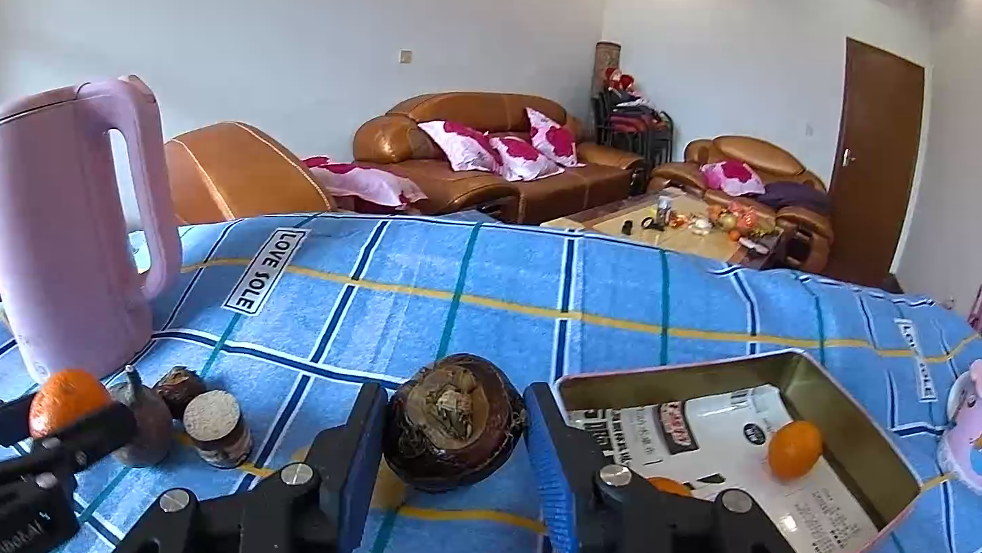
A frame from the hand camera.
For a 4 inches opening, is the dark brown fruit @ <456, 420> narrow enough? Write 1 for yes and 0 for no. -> 1
